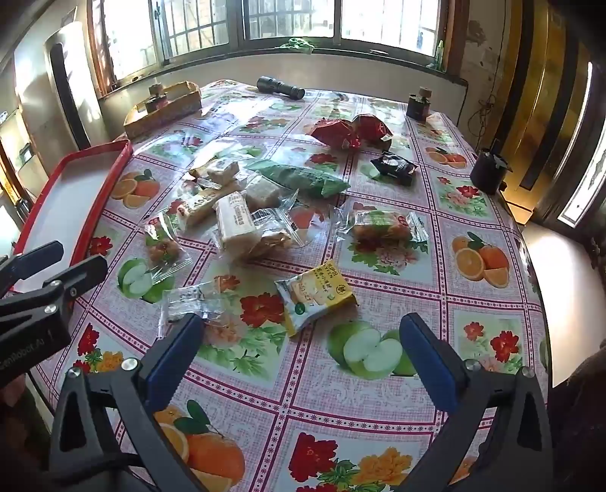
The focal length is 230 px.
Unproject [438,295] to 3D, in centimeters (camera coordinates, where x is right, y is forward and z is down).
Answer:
(13.4, 19.6, 4.4)

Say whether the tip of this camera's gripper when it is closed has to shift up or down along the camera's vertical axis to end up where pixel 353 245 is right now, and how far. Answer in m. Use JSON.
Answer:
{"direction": "up", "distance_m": 0.041}

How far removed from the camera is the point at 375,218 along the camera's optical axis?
0.23 meters

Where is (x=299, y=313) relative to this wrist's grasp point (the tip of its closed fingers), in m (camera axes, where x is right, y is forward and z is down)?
(-0.002, 0.052, 0.015)

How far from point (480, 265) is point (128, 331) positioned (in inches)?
15.18

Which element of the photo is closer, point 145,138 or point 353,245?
point 353,245

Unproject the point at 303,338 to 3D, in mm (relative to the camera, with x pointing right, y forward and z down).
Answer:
(2, 178, 72)

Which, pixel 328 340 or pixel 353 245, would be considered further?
pixel 353 245

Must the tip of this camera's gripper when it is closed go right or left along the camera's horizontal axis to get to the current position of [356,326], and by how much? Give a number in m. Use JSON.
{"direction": "right", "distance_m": 0.045}

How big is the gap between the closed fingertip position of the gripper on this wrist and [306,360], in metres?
0.06

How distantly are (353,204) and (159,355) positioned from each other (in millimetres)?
254

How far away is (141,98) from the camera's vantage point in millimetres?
1200

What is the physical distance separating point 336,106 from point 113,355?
0.63 meters

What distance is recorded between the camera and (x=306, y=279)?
0.641 feet

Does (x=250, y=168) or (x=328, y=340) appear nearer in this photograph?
(x=328, y=340)

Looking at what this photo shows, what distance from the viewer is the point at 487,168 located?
0.26 meters

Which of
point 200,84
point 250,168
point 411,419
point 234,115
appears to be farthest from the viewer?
point 200,84

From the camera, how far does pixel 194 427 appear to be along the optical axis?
4.91 inches

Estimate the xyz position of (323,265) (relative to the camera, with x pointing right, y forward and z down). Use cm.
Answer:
(2.0, 20.4, 1.4)

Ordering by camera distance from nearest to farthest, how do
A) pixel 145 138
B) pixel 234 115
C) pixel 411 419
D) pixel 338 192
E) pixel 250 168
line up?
pixel 411 419, pixel 338 192, pixel 250 168, pixel 145 138, pixel 234 115

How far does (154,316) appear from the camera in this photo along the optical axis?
185mm

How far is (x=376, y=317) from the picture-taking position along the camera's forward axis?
0.615 ft

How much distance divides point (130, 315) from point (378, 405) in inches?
9.46

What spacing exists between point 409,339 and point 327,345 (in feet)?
0.31

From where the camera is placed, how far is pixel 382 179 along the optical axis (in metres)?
0.30

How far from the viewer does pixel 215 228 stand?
0.25 meters

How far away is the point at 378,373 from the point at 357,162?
29.2cm
